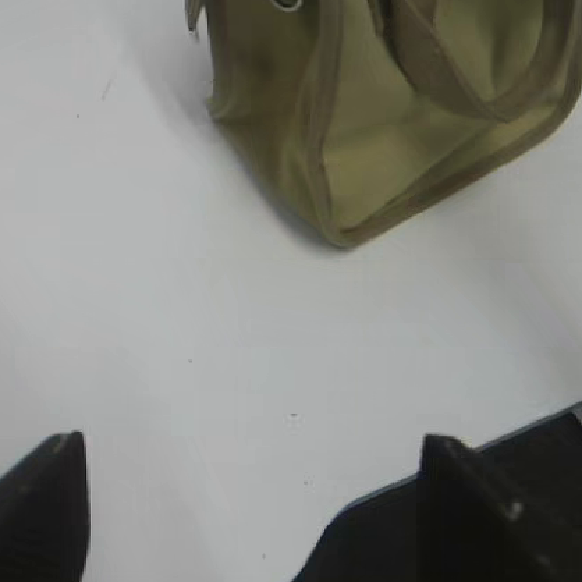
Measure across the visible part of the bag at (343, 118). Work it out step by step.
True size: about 22.1 cm
Endpoints: (215, 118), (564, 118)
Size in pixels = 564 - 215 = 349 px
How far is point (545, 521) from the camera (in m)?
0.089
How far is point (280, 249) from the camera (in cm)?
41.0
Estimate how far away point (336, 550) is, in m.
0.323
